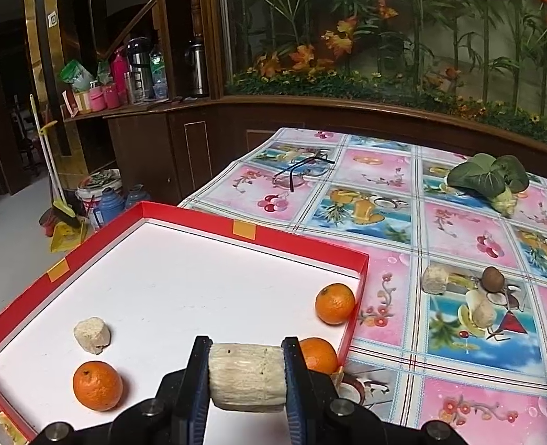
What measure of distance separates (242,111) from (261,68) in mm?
227

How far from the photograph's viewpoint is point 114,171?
5.990 feet

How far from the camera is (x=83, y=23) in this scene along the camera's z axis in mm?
1529

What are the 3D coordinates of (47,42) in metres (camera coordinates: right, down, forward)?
(-1.362, -1.201, 1.433)

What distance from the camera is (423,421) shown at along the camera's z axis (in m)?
0.166

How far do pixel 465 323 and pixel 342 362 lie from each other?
0.139 meters

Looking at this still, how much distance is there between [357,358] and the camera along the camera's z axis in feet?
0.711

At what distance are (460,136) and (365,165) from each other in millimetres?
858

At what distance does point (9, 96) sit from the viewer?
2517mm

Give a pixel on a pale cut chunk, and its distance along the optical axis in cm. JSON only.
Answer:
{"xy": [246, 378], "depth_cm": 9.6}

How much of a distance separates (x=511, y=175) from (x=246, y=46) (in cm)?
128.6

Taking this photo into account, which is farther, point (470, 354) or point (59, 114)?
point (59, 114)

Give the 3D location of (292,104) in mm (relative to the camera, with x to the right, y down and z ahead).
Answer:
(84, -498, 1295)

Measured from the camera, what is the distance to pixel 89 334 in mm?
196

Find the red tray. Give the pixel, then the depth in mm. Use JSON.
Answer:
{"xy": [250, 233], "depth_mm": 318}

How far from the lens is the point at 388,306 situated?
0.862ft

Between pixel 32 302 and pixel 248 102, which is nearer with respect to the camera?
pixel 32 302

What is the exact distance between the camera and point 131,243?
327mm

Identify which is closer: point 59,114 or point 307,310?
point 307,310
